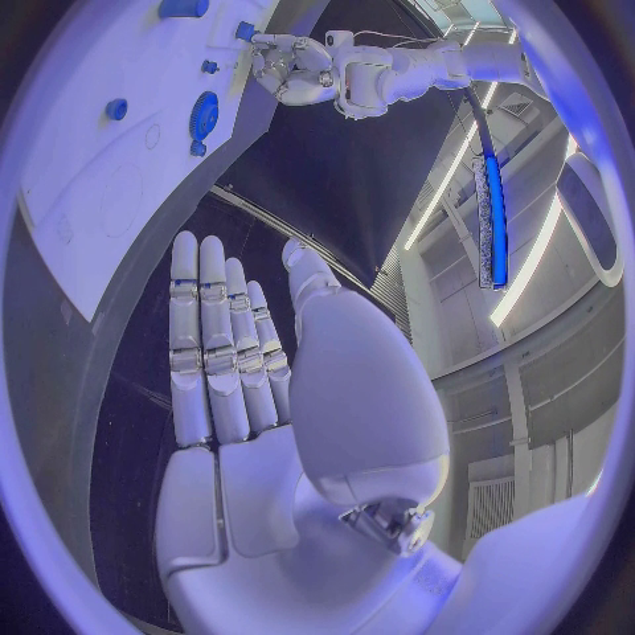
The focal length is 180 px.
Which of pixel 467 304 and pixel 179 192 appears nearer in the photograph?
pixel 179 192

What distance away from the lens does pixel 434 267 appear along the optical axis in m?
2.66

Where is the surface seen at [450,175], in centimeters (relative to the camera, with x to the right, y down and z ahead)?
(184.9, -150.5, 164.7)

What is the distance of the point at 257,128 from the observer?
45.7 cm

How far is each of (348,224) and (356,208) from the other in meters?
0.10

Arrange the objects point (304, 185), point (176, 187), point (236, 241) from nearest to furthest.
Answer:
1. point (176, 187)
2. point (236, 241)
3. point (304, 185)

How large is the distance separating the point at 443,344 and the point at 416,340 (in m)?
0.90

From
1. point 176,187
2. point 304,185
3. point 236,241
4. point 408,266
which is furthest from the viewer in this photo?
point 408,266

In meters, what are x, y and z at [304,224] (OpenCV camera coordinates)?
(-0.039, -0.475, 1.085)

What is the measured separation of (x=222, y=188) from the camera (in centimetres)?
83.0

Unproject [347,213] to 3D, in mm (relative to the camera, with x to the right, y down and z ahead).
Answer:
(243, -555, 1109)

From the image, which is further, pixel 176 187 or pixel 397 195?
pixel 397 195

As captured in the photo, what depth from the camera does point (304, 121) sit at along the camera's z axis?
0.78 metres

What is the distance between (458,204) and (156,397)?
4.36 m

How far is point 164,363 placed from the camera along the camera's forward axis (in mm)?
568

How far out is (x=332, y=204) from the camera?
1063mm

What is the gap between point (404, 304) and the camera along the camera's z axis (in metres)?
1.70

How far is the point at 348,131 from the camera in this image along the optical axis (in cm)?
84.6

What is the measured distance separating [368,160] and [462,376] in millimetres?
1791

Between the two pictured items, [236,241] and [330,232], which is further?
[330,232]

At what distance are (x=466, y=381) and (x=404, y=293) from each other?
1021 mm

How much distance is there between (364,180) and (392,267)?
1.00m

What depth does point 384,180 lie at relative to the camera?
3.391 feet
